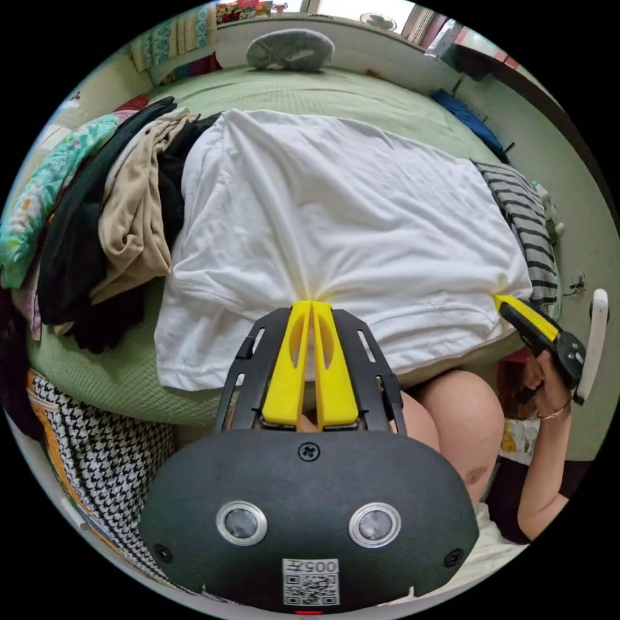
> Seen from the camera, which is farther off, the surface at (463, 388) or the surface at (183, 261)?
the surface at (463, 388)
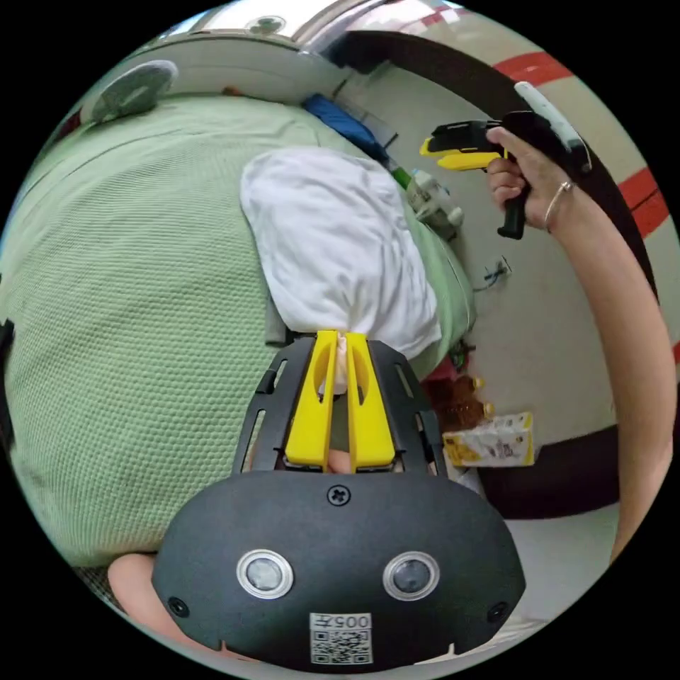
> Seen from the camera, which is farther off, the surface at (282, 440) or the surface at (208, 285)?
the surface at (208, 285)
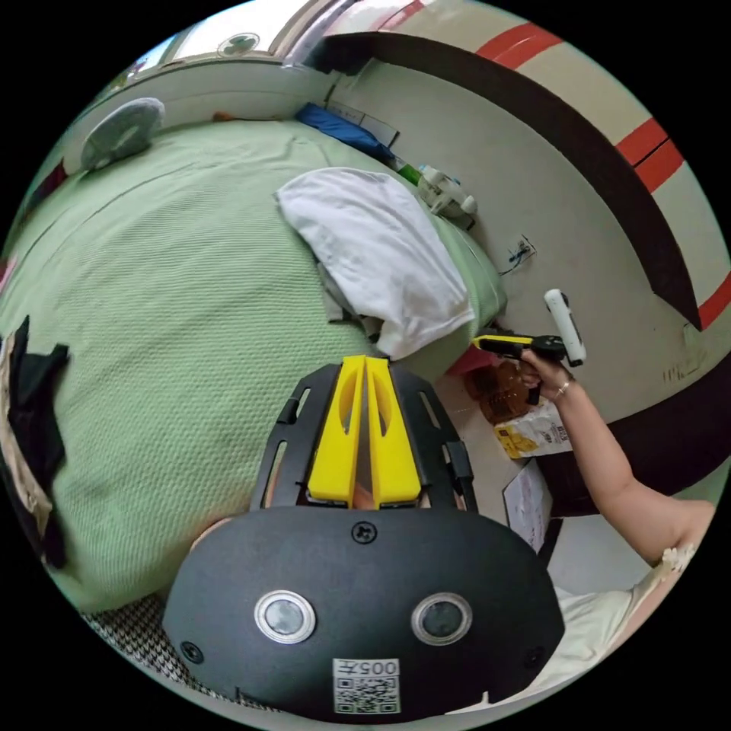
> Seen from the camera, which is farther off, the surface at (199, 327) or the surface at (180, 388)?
the surface at (199, 327)
